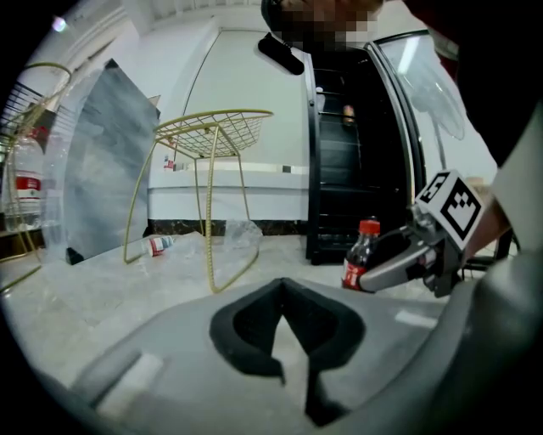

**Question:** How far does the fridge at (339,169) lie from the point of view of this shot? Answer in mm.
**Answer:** 604 mm

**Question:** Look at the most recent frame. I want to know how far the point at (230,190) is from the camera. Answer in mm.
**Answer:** 713 mm

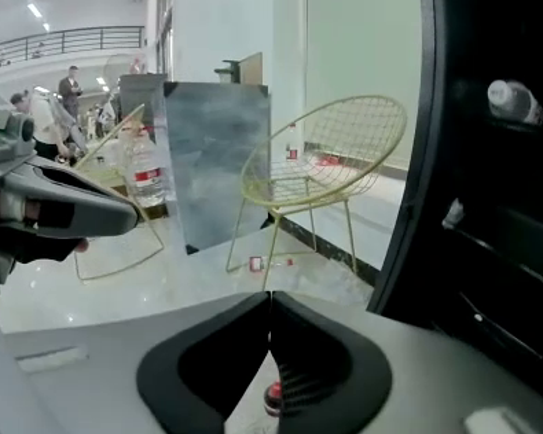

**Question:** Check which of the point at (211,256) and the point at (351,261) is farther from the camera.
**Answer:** the point at (211,256)

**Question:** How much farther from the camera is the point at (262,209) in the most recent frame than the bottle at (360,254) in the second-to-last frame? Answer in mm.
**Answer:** 1042 mm

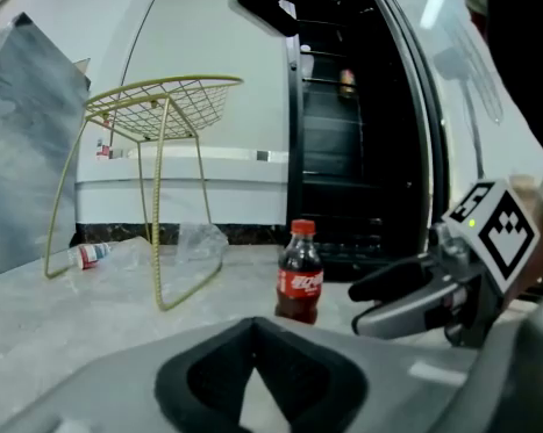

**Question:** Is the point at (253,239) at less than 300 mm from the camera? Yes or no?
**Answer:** no

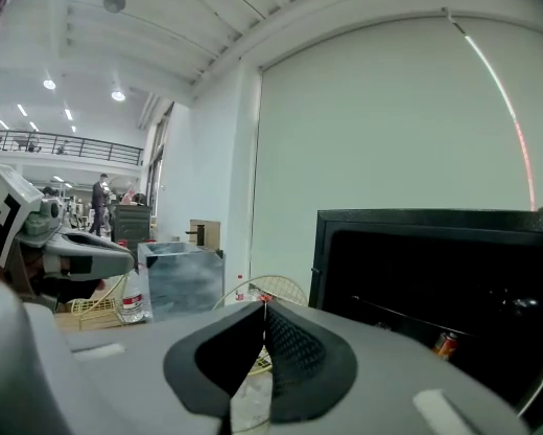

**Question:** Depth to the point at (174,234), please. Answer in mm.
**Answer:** 1785 mm

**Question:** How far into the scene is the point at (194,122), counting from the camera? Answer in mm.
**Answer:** 1632 mm

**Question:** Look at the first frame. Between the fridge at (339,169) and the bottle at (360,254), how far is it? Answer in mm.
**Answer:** 576 mm

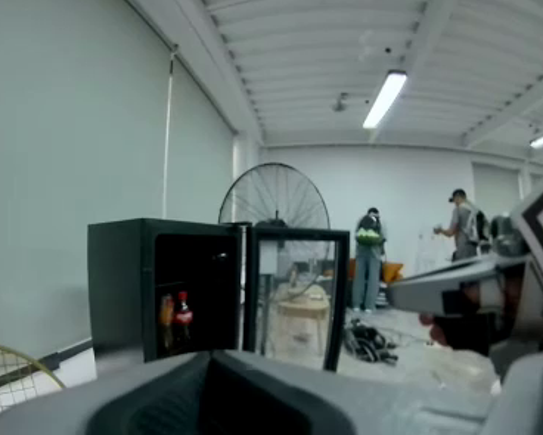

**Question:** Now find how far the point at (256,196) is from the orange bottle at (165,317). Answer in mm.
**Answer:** 809 mm

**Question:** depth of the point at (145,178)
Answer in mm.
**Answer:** 1228 mm

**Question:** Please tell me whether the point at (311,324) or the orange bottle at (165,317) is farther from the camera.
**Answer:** the point at (311,324)

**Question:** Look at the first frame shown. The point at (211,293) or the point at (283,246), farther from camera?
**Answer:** the point at (283,246)

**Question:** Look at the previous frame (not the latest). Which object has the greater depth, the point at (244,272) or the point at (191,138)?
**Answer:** the point at (191,138)

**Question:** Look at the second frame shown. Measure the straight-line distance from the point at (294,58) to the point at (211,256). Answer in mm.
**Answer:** 1130 mm

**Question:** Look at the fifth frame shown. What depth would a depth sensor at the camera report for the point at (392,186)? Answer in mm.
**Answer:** 4036 mm

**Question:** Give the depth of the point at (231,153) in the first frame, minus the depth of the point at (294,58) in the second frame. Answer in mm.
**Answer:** -383 mm

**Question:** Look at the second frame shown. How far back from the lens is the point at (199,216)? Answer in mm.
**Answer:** 972 mm

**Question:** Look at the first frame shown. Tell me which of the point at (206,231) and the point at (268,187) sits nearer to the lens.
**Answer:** the point at (206,231)

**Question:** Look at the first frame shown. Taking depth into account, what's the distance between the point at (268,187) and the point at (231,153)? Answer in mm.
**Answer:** 288 mm

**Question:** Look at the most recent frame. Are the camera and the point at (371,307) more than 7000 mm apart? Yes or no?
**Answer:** no

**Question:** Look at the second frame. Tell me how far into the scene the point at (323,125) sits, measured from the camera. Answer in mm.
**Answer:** 1008 mm

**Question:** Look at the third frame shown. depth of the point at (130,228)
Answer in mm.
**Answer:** 622 mm

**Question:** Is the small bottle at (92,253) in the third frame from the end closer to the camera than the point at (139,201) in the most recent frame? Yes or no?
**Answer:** yes

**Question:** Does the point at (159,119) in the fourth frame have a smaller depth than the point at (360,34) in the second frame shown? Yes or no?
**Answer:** no

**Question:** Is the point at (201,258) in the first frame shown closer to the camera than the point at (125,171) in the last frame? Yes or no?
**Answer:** yes

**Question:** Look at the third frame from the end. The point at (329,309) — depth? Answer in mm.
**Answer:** 288 mm

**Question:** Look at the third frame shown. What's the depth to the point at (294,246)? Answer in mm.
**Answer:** 219 mm

